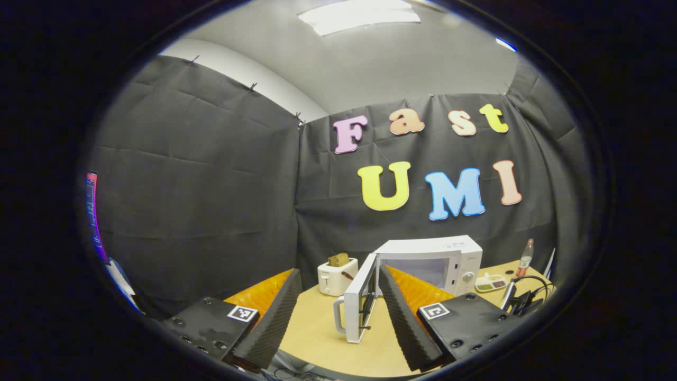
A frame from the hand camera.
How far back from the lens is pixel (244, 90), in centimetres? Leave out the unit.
91.1
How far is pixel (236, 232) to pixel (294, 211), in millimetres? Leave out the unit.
507
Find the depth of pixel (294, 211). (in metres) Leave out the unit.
1.233
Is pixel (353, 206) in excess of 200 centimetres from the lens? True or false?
False
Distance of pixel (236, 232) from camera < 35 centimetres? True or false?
False
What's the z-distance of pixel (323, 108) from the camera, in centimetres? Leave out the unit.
296.5
